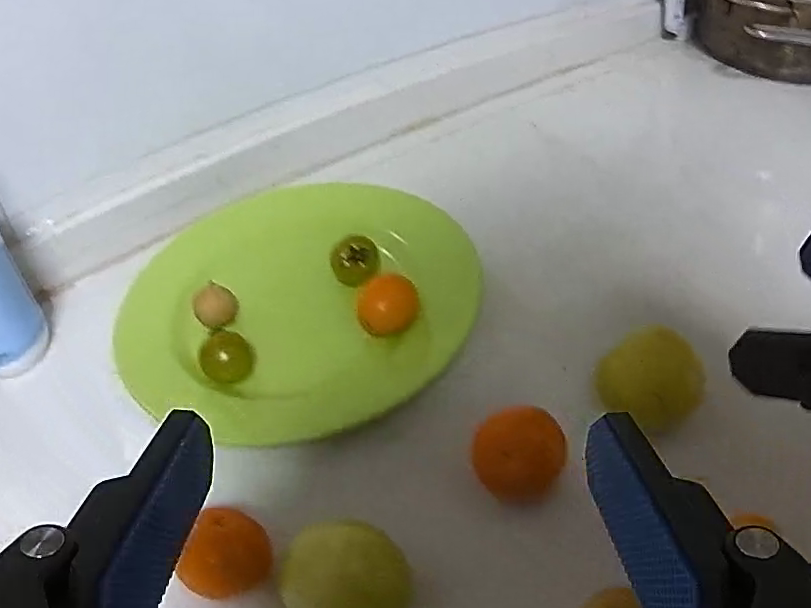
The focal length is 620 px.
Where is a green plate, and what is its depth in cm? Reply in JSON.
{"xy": [325, 376], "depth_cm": 31.7}
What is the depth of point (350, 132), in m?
0.50
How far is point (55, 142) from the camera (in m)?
0.38
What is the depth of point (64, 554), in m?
0.07
